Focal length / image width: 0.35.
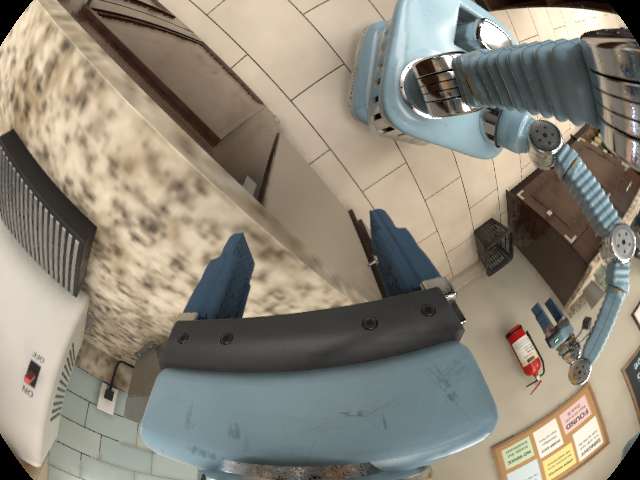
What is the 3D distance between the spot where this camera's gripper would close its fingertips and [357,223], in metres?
1.00

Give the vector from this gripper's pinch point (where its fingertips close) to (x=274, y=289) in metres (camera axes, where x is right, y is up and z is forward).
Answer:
(-0.042, -0.055, 0.088)

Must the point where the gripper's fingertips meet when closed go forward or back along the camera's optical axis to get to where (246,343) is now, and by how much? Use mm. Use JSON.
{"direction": "back", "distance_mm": 95}

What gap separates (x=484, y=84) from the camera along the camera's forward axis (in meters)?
0.18

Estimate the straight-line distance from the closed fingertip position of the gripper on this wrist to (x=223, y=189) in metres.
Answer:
0.08

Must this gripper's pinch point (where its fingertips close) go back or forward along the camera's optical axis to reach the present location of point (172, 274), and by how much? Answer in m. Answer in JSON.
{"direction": "forward", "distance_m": 0.058}

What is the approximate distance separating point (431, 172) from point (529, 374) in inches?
59.59

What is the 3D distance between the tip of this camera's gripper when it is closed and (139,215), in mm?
162

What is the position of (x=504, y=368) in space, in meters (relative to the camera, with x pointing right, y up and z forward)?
(1.348, -0.939, 1.062)

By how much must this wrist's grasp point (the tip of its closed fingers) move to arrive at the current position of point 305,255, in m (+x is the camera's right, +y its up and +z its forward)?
(-0.007, -0.017, 0.082)

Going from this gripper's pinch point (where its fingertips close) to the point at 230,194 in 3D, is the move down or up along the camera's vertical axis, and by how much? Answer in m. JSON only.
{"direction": "up", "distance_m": 0.037}

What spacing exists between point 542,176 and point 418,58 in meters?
1.57

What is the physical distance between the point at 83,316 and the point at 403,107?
79.4cm

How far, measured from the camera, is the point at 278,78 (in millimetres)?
785

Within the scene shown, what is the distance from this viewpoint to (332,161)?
1.06m

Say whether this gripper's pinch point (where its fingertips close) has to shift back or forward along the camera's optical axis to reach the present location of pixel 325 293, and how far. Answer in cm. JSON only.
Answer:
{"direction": "forward", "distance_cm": 10.2}

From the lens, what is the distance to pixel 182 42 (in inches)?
13.54

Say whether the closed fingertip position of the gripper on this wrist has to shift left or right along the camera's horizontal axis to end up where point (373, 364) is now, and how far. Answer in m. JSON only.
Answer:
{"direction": "right", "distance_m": 0.021}

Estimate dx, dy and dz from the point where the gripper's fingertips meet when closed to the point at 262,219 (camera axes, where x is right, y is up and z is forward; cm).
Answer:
(-4.4, 1.8, 4.5)

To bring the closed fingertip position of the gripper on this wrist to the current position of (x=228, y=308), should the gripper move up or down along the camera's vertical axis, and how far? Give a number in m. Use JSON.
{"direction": "down", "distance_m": 0.036}
